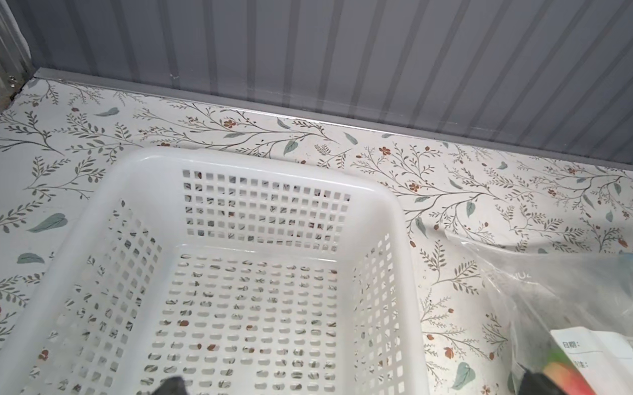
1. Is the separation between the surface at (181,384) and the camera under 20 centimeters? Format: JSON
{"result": true}
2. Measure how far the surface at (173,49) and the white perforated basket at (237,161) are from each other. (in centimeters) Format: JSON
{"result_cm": 28.5}
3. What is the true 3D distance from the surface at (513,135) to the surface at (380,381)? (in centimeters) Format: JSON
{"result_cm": 53.7}
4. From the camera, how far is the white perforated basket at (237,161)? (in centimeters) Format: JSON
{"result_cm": 33.3}
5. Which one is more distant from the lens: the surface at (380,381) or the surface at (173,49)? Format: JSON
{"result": "surface at (173,49)"}
